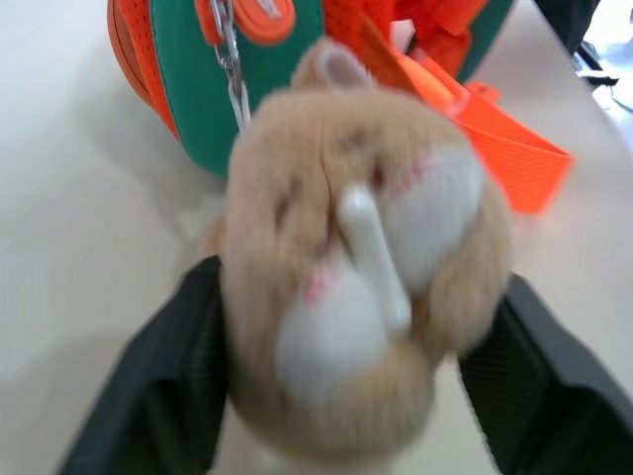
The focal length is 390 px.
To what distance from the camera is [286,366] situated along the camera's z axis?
0.063 metres

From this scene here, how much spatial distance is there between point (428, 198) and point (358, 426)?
39mm

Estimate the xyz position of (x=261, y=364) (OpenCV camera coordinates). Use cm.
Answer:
(-0.9, 2.1, 6.5)

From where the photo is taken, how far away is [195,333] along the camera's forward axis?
2.42 inches

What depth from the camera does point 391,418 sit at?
0.064 meters

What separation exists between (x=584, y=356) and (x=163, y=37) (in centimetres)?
13.4

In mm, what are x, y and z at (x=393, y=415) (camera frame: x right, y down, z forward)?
(13, 29, 64)

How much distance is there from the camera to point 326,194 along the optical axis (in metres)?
0.068

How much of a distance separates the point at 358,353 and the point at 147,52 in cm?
12.0

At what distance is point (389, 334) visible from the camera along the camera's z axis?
2.58 inches

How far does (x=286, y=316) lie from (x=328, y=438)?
0.073 ft

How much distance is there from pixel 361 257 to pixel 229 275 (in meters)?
0.023

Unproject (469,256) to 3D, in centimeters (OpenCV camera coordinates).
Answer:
(2.7, 0.3, 6.8)

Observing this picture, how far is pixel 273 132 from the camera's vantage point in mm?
74

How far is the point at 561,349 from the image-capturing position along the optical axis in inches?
2.44

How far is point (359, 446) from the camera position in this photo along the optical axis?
0.064 meters

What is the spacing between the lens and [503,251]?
69mm
